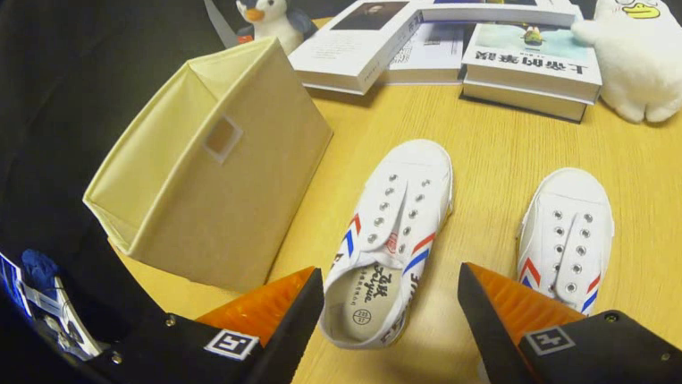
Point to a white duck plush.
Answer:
(642, 55)

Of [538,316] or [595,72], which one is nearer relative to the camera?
[538,316]

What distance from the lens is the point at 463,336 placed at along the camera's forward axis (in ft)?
0.69

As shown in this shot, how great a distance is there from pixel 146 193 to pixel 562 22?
2.056ft

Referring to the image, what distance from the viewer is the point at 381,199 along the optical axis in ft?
0.80

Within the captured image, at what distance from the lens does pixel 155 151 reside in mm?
345

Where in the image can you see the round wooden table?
(669, 197)

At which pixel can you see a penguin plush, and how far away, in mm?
(268, 13), 400 mm

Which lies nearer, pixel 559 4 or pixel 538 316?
pixel 538 316

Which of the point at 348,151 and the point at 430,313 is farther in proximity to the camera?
the point at 348,151

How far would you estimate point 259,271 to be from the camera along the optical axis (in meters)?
0.31

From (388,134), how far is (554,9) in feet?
1.03

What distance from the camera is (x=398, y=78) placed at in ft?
1.28

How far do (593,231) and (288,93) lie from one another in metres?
0.33

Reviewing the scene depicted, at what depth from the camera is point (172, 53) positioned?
801mm

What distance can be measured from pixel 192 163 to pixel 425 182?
0.629 ft

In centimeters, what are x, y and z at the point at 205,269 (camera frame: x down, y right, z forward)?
(8.3, -12.4, 23.8)

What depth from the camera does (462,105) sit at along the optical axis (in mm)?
339

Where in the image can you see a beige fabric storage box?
(213, 166)

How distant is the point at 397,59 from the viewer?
0.39 metres

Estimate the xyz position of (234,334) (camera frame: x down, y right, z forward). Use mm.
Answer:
(55, -37, 83)
